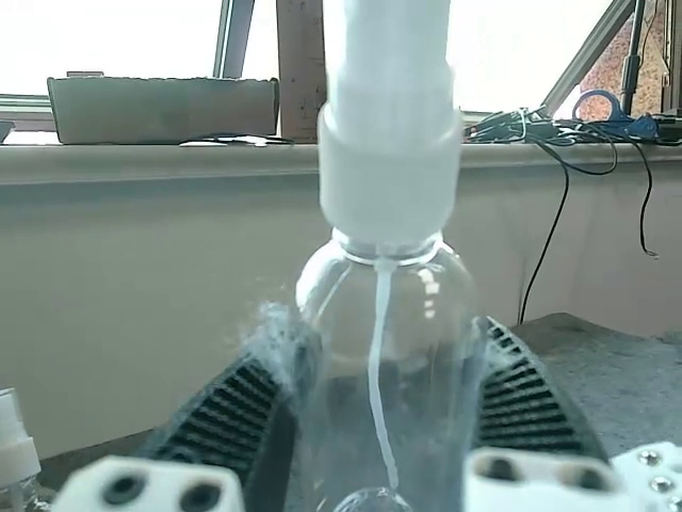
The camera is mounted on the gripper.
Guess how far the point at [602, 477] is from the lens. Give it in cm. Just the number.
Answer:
7.2
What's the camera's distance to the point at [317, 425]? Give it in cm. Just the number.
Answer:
10.8
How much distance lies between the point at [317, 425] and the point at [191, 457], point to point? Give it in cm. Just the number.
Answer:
3.3
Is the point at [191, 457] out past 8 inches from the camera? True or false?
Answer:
false
